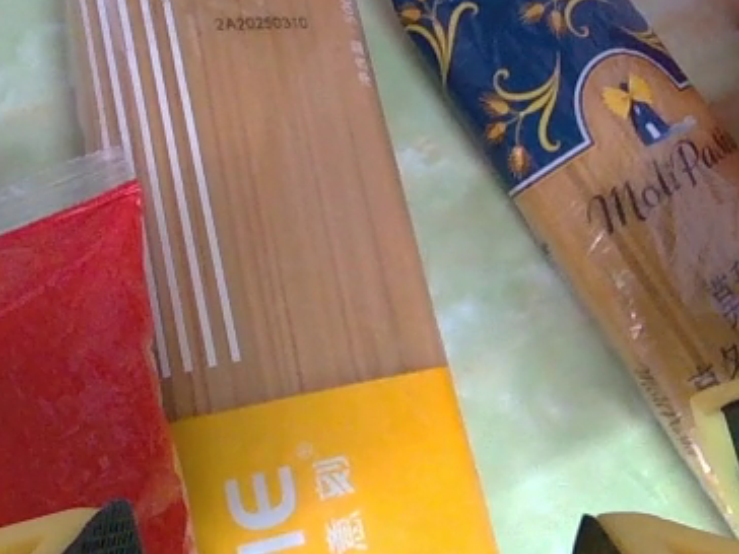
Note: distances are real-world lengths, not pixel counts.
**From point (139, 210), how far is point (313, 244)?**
55 mm

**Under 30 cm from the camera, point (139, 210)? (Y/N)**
Y

